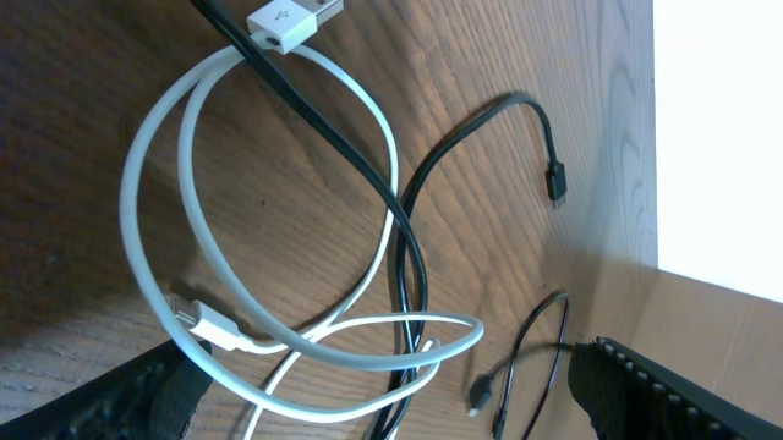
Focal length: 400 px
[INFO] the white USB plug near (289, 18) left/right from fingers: 3 cm to the left
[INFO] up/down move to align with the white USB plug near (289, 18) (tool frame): 7 cm up
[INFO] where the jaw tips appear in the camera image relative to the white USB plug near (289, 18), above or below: below
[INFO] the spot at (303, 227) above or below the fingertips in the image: above
